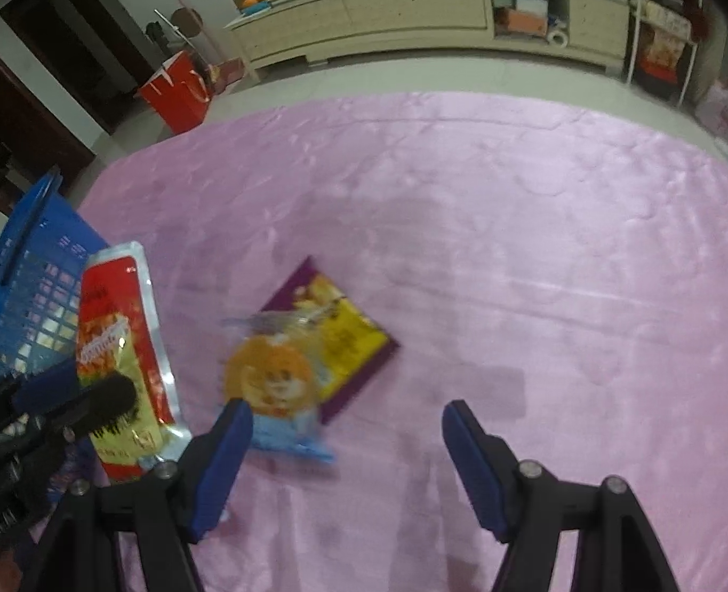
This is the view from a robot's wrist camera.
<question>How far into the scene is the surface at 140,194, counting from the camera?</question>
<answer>It's about 11.8 in away.</answer>
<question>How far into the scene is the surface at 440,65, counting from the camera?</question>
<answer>It's about 38.7 in away.</answer>
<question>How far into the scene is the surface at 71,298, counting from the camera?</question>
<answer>It's about 6.1 in away.</answer>
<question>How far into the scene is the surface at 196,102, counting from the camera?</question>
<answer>It's about 48.4 in away.</answer>
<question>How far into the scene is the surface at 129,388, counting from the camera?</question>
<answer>It's about 3.9 in away.</answer>
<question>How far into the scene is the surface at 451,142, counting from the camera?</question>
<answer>It's about 8.1 in away.</answer>
